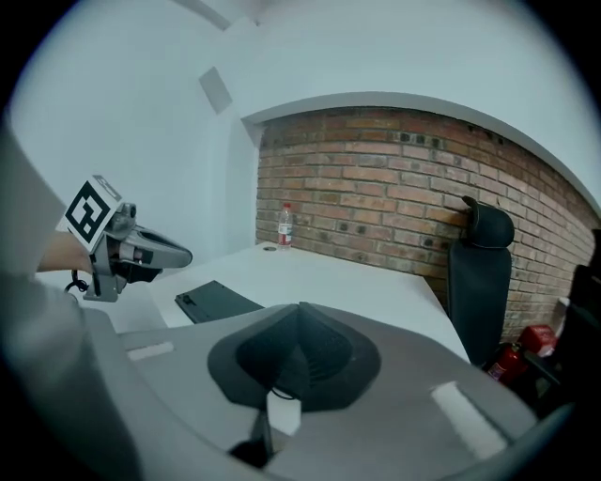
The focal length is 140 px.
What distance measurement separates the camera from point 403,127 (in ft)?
1.367

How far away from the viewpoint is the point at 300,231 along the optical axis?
696 mm

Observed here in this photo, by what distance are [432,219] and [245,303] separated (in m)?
0.687

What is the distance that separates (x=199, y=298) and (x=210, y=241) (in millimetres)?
481

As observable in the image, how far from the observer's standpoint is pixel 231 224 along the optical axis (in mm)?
692

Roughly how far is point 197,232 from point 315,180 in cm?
62.2

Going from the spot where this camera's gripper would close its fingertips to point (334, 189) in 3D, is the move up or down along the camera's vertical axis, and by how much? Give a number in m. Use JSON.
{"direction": "up", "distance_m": 0.258}

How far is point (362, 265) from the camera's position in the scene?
1.890 feet

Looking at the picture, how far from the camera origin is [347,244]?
23.94 inches

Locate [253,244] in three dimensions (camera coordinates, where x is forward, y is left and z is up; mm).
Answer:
(838, 290, -50)

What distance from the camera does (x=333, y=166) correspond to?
577 millimetres

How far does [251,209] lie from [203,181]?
0.293m

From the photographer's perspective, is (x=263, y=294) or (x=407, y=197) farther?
(x=407, y=197)

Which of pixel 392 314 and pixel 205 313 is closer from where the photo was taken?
pixel 205 313

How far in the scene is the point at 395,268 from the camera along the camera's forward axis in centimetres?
53.1

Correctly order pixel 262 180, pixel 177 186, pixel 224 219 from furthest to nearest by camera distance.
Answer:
pixel 262 180, pixel 224 219, pixel 177 186

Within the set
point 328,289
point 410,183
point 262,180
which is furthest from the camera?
point 262,180

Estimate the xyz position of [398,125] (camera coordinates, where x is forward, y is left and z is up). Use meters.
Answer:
(0.423, -0.397, 0.452)

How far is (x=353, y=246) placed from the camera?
598mm

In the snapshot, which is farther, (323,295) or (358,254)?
(358,254)

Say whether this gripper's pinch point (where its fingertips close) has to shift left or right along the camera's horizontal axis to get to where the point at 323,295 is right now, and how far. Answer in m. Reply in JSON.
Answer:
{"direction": "right", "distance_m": 0.068}

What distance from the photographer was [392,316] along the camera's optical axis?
0.285 metres

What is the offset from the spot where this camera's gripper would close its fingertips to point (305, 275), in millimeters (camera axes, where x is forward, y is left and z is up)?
(361, -23, -79)

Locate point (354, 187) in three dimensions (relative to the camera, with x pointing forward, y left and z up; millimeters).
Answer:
(556, -223, 204)

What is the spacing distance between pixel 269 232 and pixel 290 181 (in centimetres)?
29.9

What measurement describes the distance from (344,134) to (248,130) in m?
0.495

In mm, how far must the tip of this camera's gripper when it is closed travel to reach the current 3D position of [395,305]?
366
